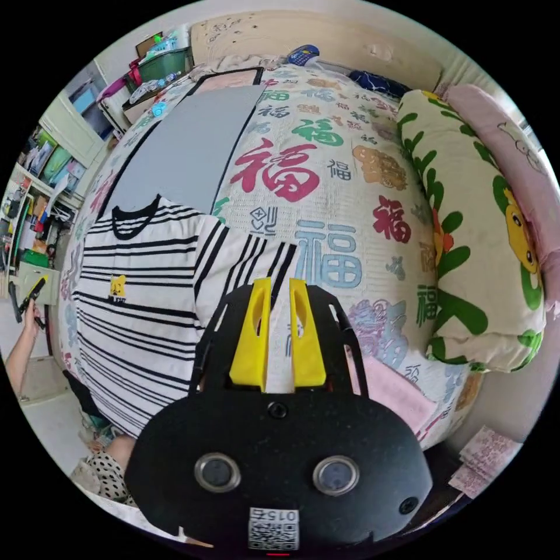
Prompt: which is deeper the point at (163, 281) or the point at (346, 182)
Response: the point at (346, 182)

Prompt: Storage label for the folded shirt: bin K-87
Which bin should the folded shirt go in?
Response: Bin K-87

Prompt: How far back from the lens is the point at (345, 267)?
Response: ~39.1 cm

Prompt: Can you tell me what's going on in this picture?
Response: A black gripper with yellow fingers is held over a bed where a striped T-shirt is laid out, with a grey board and rolled-up bedding nearby.

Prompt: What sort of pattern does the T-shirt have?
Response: It has black horizontal stripes on white.

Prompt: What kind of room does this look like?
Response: It looks like a lived-in bedroom with shelves of belongings along one side.

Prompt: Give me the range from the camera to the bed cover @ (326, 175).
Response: ~42.2 cm

